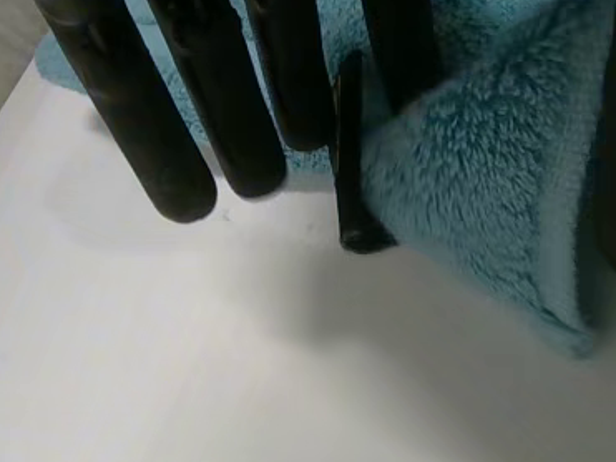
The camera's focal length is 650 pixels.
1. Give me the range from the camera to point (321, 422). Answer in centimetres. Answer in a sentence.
Seen from the camera, point (321, 422) lies at a depth of 20.5 centimetres.
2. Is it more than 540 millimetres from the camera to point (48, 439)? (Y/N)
N
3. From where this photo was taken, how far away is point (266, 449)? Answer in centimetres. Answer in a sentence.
Point (266, 449) is at a depth of 21.3 centimetres.
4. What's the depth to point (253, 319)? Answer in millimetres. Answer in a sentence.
From where the picture was taken, point (253, 319) is about 247 millimetres away.
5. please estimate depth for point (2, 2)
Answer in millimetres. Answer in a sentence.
Point (2, 2) appears at a camera distance of 676 millimetres.
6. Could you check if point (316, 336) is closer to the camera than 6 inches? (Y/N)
N
